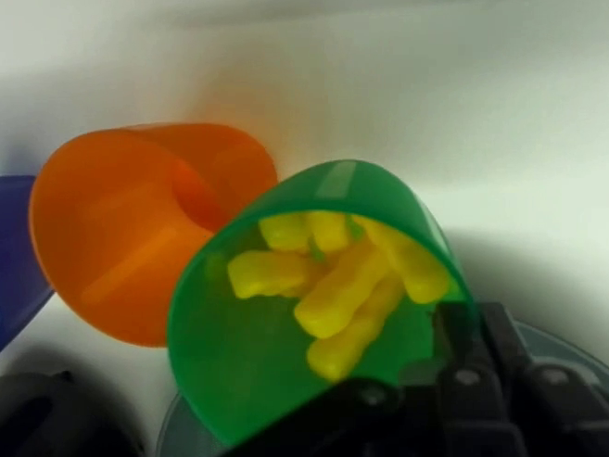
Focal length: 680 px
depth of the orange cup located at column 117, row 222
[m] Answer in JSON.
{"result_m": 0.276}
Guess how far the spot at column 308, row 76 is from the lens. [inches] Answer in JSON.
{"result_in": 11.1}
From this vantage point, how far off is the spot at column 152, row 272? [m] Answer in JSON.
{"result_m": 0.279}
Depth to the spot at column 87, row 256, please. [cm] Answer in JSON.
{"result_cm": 26.1}
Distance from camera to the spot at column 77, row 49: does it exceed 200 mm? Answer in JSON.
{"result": true}
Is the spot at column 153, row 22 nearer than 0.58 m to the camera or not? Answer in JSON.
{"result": true}
